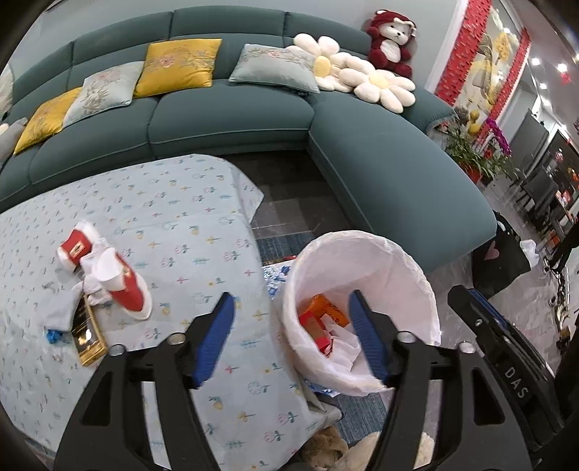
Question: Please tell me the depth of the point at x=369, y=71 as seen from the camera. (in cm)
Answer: Depth: 109.6 centimetres.

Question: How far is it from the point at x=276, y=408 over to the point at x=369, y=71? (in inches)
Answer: Best guess: 64.7 inches.

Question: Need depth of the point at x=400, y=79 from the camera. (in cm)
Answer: Roughly 109.0 centimetres.

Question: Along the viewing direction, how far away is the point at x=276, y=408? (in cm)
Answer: It's roughly 20.2 centimetres from the lens.

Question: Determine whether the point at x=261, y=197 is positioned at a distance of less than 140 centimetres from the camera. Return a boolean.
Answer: True

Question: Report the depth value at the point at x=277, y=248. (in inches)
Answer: It's roughly 34.4 inches from the lens.

